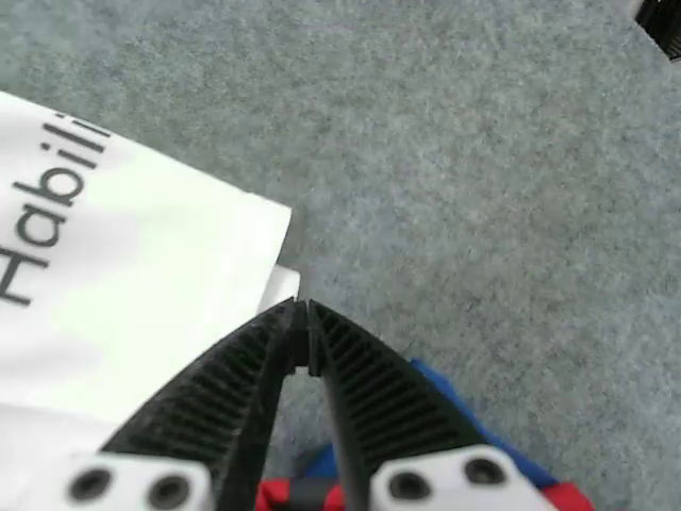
depth of the spot at pixel (503, 84) - 23 centimeters
the spot at pixel (32, 425) distance to camera - 17 centimeters
the spot at pixel (592, 248) camera distance - 24 centimeters
the spot at pixel (668, 477) depth value - 25 centimeters
the spot at pixel (512, 219) depth estimate - 23 centimeters
distance from the spot at pixel (512, 219) to the spot at pixel (32, 425) - 21 centimeters
